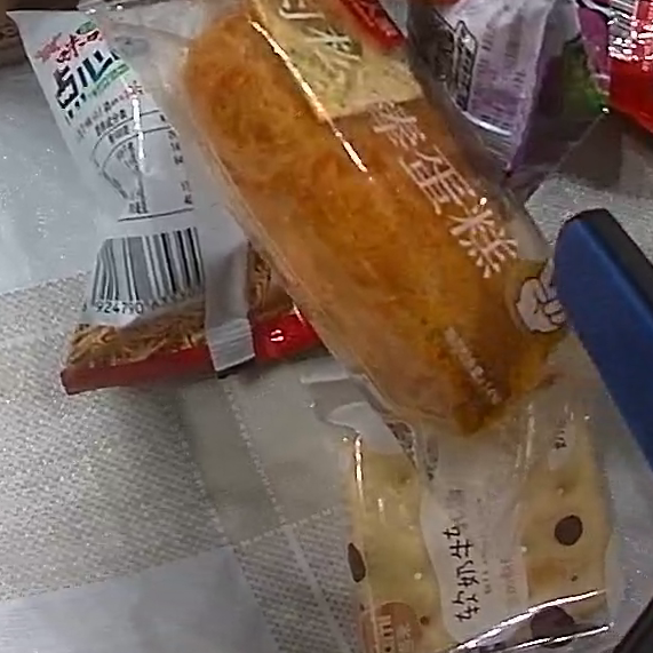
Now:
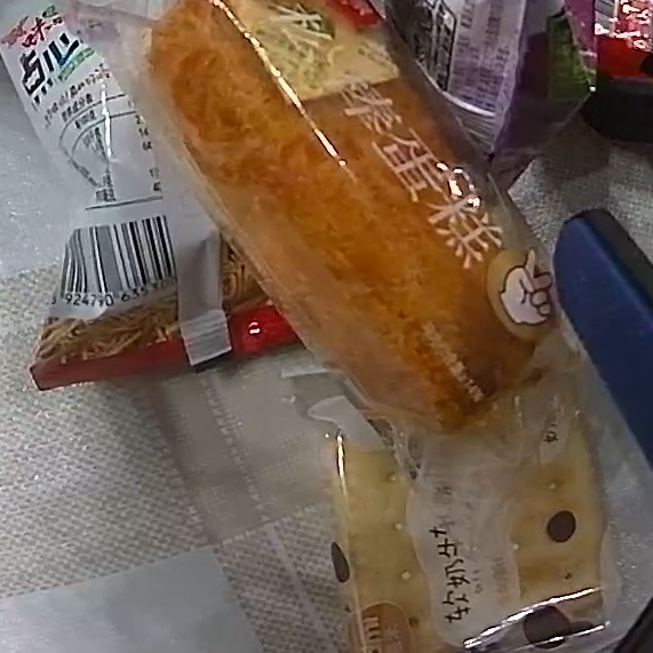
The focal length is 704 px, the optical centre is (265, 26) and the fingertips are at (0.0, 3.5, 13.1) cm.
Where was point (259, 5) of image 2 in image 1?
[292, 26]
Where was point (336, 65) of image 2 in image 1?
[364, 85]
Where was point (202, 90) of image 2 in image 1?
[237, 107]
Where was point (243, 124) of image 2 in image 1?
[275, 139]
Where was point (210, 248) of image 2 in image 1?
[239, 259]
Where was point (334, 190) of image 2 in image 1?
[360, 203]
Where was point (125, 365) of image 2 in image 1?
[151, 371]
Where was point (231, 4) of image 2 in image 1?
[266, 25]
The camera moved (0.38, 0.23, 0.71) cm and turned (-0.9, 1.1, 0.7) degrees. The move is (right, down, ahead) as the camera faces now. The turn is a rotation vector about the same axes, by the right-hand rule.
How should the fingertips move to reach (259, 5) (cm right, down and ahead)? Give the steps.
Same point in image 1: (292, 26)
Lens distortion: small
Without the rotation = (292, 26) rotated by (0.9, -1.1, -0.7) degrees = (278, 15)
Disparity in x = 278 − 259 = 19 px
Pixels from centre = 278 − 265 = 13 px
Depth = (focal length × move right − pixels from centre × move ahead) / disparity = (704 × 0.38 − 13 × 0.71) / 19 = (267.52 − 9.23) / 19 = 258.29 / 19 = 13.6 cm
Right of the camera = (x − centre x) × depth / focal length = (259 − 265) × 13.6 / 704 = -0.1 cm
Down from the camera = (y − centre y) × depth / focal length = (5 − 26) × 13.6 / 704 = -0.4 cm
From the fingertips = (right, down, depth) − fingertips = (-0.1, -0.4, 13.6) − (0.0, 3.5, 13.1) = (-0.1, -3.9, 0.5) cm
Between the fingers? no
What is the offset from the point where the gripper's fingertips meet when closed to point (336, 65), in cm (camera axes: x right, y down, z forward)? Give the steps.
Same point in image 1: (364, 85)
Lens distortion: small
Without the rotation = (364, 85) rotated by (0.9, -1.1, -0.7) degrees = (351, 73)
Disparity in x = 351 − 336 = 15 px
Pixels from centre = 351 − 265 = 86 px
Depth = (focal length × move right − pixels from centre × move ahead) / disparity = (704 × 0.38 − 86 × 0.71) / 15 = (267.52 − 61.06) / 15 = 206.46 / 15 = 13.8 cm
Right of the camera = (x − centre x) × depth / focal length = (336 − 265) × 13.8 / 704 = 1.4 cm
Down from the camera = (y − centre y) × depth / focal length = (65 − 26) × 13.8 / 704 = 0.8 cm
From the fingertips = (right, down, depth) − fingertips = (1.4, 0.8, 13.8) − (0.0, 3.5, 13.1) = (1.4, -2.7, 0.7) cm
Between the fingers? no
